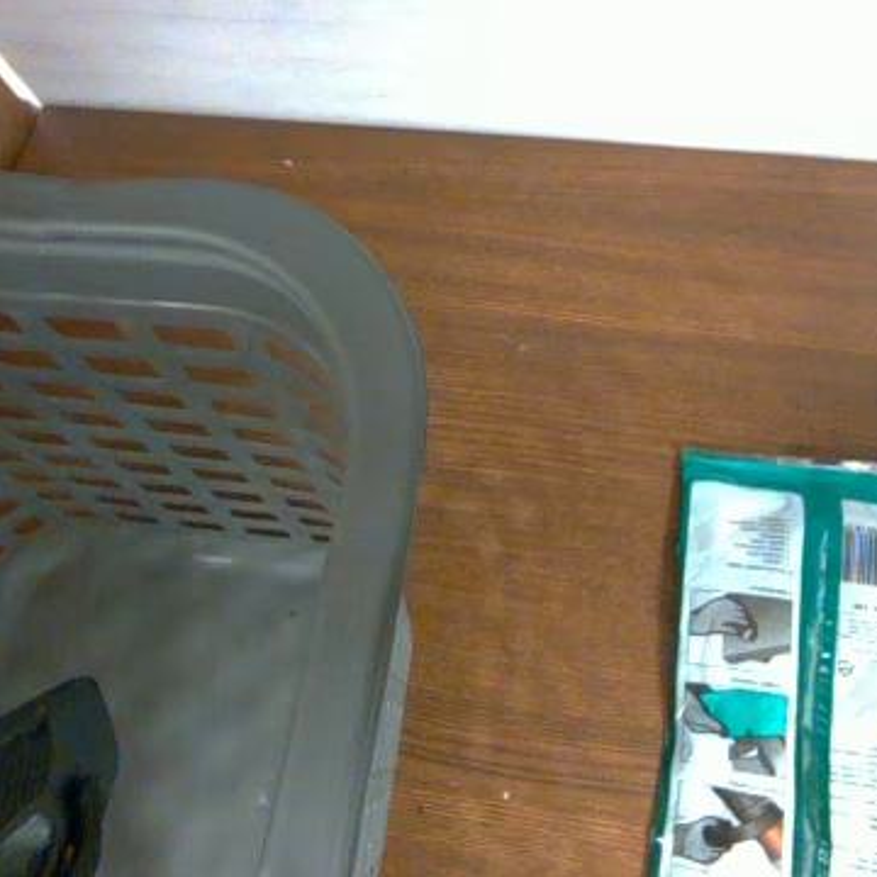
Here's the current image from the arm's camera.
Question: Which direction, left or right, would a camera pan that heads away from the grey plastic basket near <74, 378>?
Answer: Right.

Question: If the camera were rotated 180 degrees about its viewing axis, would the green packet near <810, 537> appear to the right of the gripper?
Answer: No.

